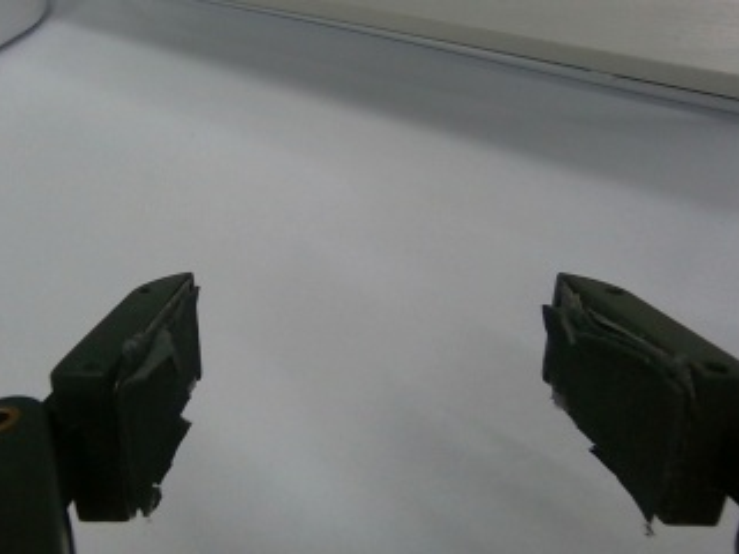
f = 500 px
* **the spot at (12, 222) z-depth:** 9.4 in.
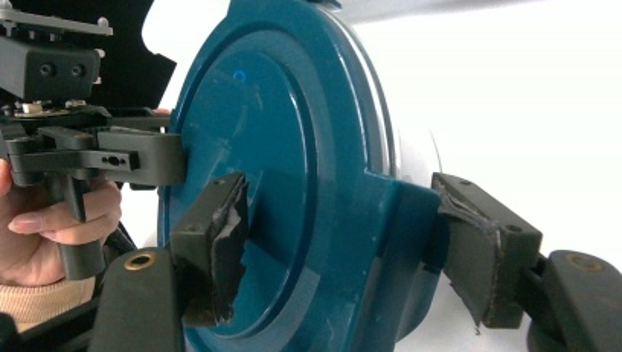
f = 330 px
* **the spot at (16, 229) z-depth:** 7.7 in.
